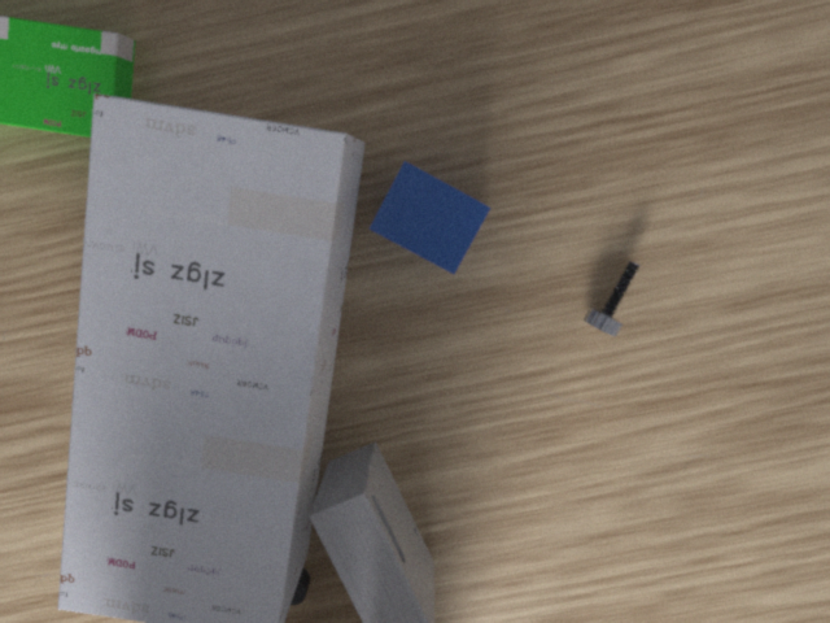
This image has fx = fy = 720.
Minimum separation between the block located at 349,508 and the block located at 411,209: 10.8 centimetres
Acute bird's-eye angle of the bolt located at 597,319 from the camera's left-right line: 64 degrees
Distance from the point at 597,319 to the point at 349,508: 15.7 centimetres
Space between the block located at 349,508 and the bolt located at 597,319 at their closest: 13.3 centimetres
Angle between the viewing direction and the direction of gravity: 11 degrees
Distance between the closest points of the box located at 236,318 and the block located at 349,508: 0.5 centimetres
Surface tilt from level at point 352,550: 0 degrees
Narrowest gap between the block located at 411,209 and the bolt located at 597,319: 7.4 centimetres
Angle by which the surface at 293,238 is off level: 0 degrees
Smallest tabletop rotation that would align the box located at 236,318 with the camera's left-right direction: 81 degrees
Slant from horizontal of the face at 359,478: 90 degrees
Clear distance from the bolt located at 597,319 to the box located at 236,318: 12.8 centimetres
